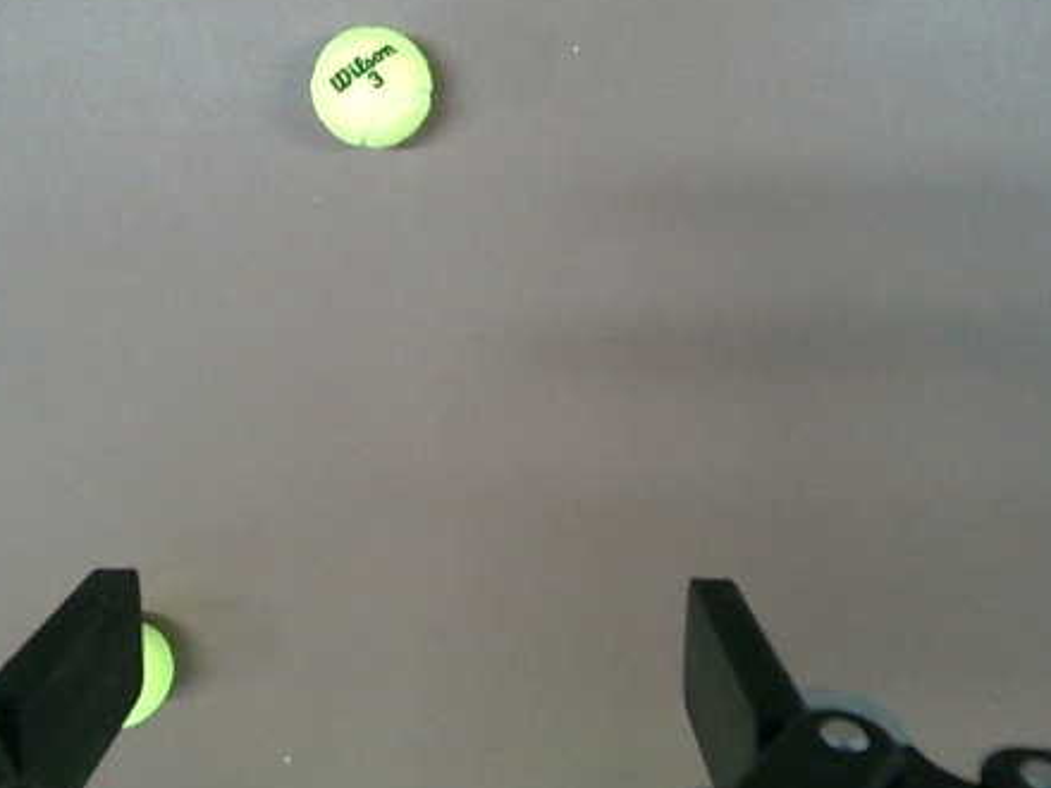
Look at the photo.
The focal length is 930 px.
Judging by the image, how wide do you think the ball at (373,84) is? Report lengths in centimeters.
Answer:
~6.7 centimeters.
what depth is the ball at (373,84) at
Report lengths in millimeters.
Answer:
~509 millimeters.
